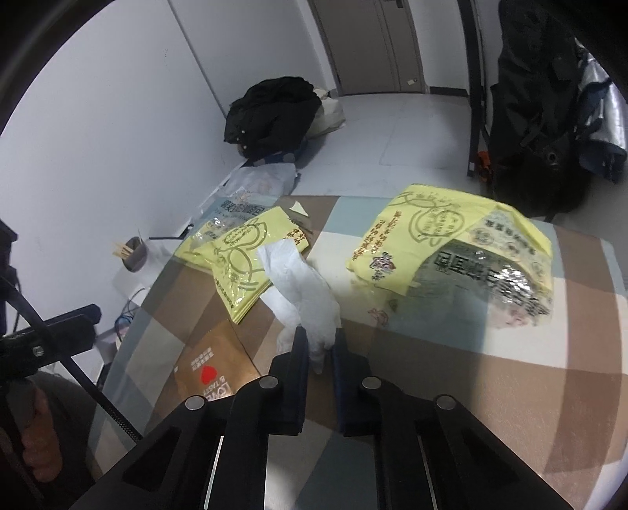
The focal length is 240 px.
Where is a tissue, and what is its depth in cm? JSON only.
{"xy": [306, 301], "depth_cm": 12.9}
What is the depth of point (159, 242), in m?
0.79
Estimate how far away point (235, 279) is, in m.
0.16
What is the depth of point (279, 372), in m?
0.09
